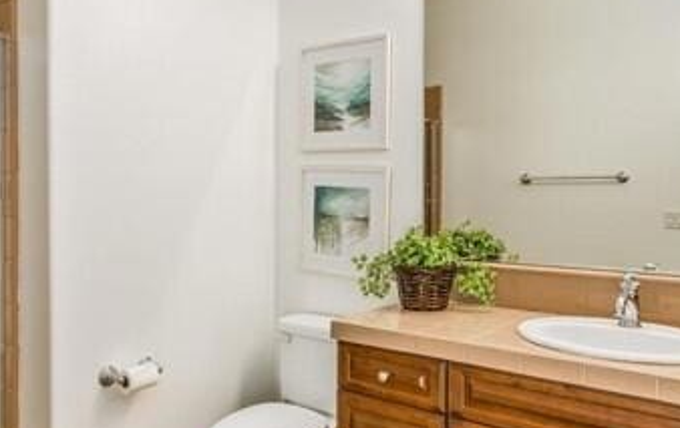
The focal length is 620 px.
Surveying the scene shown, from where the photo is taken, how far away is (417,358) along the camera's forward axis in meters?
1.77

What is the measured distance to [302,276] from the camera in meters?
2.75

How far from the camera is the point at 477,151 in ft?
7.30

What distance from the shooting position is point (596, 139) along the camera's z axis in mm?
2008

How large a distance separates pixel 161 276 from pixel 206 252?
23 cm

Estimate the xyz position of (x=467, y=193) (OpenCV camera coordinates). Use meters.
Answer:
(0.45, -0.08, 2.25)

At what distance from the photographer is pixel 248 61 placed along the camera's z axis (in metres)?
2.66

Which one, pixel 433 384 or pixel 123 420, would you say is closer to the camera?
pixel 433 384

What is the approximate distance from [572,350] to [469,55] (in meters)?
1.13

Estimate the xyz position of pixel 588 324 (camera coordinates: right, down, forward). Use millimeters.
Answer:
(730, 323, 1878)

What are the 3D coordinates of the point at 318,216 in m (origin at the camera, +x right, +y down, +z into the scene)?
(-0.09, 0.01, 2.67)

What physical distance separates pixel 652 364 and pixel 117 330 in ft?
5.44

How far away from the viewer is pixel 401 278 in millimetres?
2091

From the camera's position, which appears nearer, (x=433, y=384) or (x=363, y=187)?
(x=433, y=384)

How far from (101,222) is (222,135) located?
0.66m

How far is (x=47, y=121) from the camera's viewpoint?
1960mm

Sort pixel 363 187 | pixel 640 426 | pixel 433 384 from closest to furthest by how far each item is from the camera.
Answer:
pixel 640 426 < pixel 433 384 < pixel 363 187

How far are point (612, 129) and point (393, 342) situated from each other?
964mm

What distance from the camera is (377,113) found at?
96.8 inches

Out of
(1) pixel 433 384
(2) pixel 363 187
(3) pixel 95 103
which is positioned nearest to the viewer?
(1) pixel 433 384

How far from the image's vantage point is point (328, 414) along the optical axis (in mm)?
2431

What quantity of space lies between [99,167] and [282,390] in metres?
1.17
